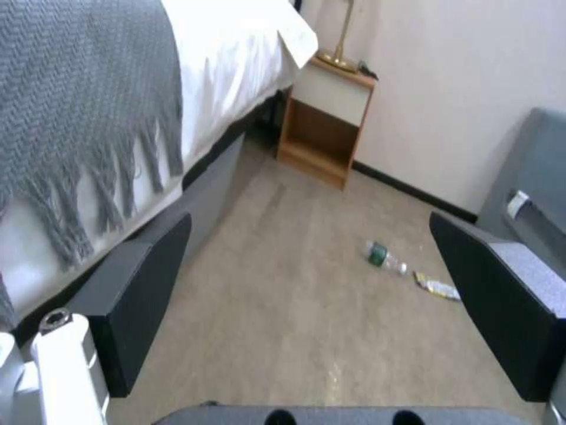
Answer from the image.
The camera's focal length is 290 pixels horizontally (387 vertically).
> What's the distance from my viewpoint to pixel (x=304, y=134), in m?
I'd say 1.769m.
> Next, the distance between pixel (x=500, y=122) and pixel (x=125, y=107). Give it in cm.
Looks like 182.5cm.
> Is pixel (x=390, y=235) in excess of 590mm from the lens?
Yes
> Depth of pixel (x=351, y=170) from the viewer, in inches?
It's about 71.0in away.
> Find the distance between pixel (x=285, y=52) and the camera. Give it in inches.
Roughly 46.1in.
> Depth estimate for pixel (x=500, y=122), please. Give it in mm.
Roughly 1551mm.
